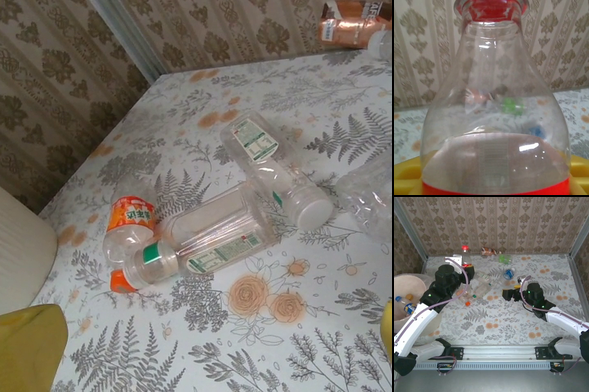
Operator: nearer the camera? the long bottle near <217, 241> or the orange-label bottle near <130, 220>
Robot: long bottle
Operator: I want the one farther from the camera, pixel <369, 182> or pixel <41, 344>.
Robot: pixel <369, 182>
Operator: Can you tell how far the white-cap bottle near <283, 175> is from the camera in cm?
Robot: 30.9
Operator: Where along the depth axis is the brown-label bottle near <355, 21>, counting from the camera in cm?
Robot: 40.6
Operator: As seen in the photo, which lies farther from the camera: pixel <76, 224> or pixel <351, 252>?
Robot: pixel <76, 224>
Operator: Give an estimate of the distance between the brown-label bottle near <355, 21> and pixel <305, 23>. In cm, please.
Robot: 11.7
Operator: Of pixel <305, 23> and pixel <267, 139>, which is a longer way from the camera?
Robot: pixel <305, 23>
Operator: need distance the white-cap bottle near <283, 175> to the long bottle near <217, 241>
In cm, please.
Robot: 9.1
